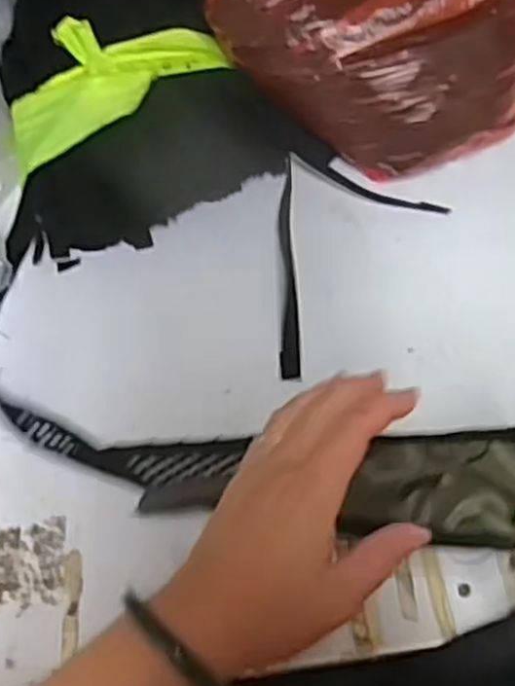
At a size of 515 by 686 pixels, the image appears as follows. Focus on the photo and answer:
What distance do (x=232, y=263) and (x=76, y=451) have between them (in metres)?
0.192

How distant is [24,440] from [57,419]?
27 mm

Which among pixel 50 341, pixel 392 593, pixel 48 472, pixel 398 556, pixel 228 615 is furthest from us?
pixel 50 341

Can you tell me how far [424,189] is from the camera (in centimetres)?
62.6

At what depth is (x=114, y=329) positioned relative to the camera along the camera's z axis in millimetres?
607

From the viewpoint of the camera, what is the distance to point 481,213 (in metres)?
0.612

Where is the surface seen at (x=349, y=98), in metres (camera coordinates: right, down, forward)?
(0.072, -0.192, 0.594)

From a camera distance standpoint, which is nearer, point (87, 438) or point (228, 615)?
point (228, 615)

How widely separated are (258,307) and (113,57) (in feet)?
0.786

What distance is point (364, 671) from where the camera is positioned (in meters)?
0.475

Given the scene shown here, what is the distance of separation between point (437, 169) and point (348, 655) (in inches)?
15.11

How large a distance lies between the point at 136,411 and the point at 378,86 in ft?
1.009

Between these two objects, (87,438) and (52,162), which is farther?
(52,162)

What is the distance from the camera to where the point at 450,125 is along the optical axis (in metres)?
0.602

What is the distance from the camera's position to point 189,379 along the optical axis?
0.578m

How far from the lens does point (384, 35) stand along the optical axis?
22.28 inches

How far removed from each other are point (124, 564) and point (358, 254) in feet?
0.955

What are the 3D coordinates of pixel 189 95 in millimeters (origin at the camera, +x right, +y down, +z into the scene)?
(-58, -210, 649)

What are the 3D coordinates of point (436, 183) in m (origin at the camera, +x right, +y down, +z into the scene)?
(0.149, -0.133, 0.629)

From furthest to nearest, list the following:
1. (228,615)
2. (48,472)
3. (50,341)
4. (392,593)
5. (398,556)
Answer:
1. (50,341)
2. (48,472)
3. (392,593)
4. (398,556)
5. (228,615)

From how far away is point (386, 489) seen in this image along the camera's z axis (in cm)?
41.6

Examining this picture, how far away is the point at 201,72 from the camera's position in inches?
25.49
